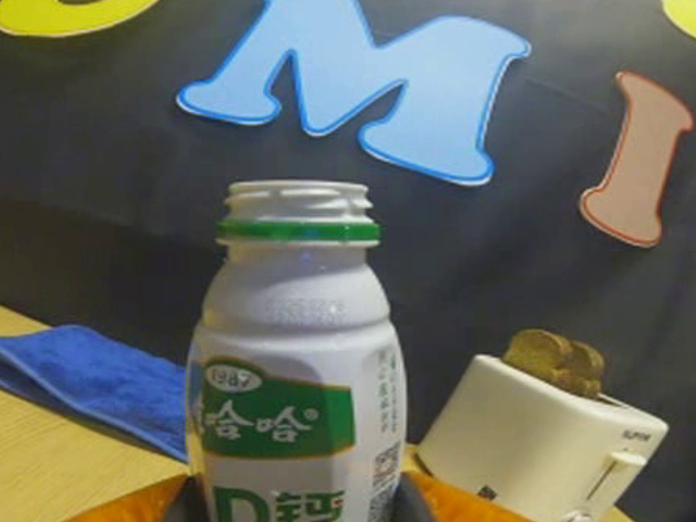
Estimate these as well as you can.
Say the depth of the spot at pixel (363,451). 109 mm.
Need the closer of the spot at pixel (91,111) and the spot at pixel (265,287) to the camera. The spot at pixel (265,287).
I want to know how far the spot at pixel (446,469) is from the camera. 436 mm.
